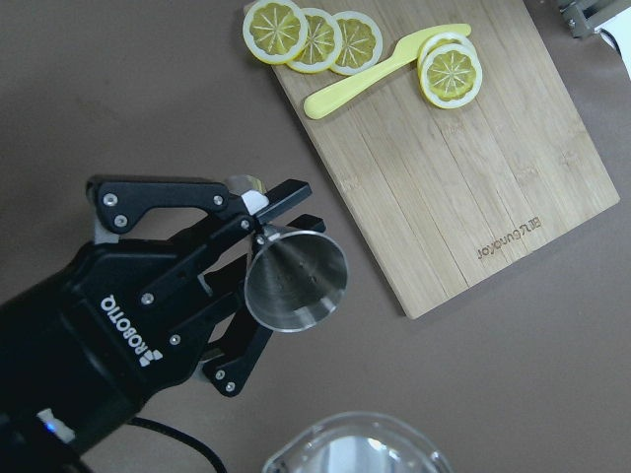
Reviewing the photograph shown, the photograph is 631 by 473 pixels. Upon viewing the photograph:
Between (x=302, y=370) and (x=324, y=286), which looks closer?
(x=324, y=286)

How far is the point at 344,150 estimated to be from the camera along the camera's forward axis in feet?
1.38

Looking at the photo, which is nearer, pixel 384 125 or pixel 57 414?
pixel 57 414

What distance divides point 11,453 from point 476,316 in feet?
1.29

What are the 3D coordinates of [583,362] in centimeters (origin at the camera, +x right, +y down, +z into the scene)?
(27.3, 13.1, 46.7)

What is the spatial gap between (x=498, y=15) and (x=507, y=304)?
10.98 inches

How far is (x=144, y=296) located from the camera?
0.20 m

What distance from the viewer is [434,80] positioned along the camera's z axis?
0.41 metres

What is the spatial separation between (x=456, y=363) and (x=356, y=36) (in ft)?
1.07

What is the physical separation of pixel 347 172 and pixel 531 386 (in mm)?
288

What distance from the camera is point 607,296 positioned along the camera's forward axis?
46.5 centimetres

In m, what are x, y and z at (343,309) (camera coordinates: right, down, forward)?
(0.026, 0.073, 0.445)

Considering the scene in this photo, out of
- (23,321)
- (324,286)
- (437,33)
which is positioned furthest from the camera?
(437,33)

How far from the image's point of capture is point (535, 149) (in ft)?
1.43

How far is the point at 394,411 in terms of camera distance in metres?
0.45

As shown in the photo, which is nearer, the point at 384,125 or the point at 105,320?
the point at 105,320

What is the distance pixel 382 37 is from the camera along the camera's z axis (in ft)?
1.36

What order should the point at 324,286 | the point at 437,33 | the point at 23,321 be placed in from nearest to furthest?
the point at 23,321, the point at 324,286, the point at 437,33

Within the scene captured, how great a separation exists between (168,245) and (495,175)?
0.33 meters

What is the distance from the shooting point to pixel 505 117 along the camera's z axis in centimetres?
43.1

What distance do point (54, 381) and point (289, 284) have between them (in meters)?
0.11

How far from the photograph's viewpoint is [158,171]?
1.397ft

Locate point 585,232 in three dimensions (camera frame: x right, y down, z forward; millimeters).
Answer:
(272, -3, 460)
